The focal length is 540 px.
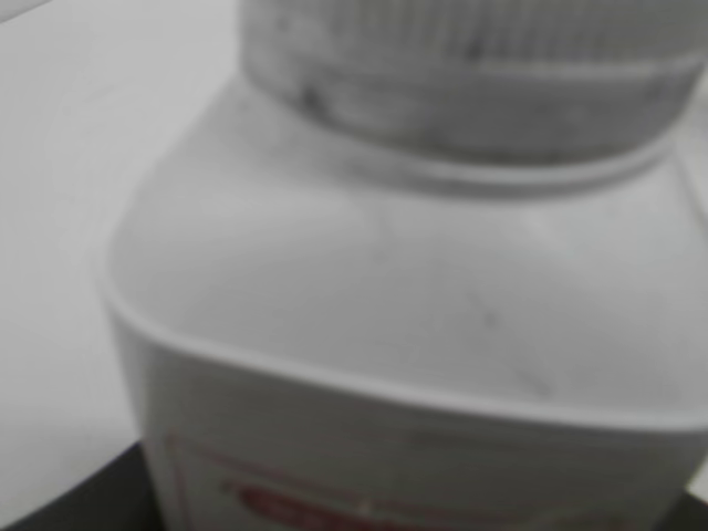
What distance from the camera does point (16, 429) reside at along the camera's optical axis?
18.3 cm

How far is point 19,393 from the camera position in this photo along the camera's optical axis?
0.19 m

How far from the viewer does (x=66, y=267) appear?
236mm

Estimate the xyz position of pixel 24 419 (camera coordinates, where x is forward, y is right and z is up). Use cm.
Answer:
(18.6, -11.3, -5.8)

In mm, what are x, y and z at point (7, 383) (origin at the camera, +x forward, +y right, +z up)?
(197, -126, -48)

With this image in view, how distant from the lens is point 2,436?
0.18 m

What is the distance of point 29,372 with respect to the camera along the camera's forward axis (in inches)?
7.90

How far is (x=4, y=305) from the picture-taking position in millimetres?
223

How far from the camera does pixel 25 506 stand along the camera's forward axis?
16.5 cm

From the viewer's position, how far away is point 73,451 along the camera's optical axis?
7.02 inches

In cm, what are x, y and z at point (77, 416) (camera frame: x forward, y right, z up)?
(18.8, -9.6, -5.7)

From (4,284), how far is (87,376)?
0.07 metres

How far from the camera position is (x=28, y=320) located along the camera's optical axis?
21.8 cm

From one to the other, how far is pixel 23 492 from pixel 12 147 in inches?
7.40
